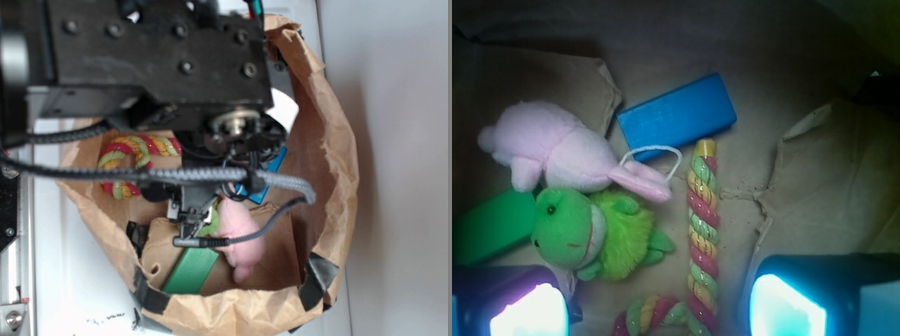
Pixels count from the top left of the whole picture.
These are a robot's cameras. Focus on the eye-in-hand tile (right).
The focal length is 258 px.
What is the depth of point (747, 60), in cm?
16.1
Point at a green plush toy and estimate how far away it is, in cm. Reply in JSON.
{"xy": [594, 234], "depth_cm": 12.6}
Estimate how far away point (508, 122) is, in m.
0.130
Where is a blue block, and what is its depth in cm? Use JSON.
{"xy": [676, 117], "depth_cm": 15.5}
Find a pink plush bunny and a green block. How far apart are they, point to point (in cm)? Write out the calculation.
Pink plush bunny: at (563, 155), depth ≈ 12.8 cm
Green block: at (488, 231), depth ≈ 15.7 cm
Difference across the image ≈ 7.2 cm
Depth difference = 15.7 − 12.8 = 2.9 cm
Straight-line distance = √(difference across the image² + depth difference²) = √(7.2² + 2.9²) = 7.8 cm
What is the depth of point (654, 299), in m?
0.169
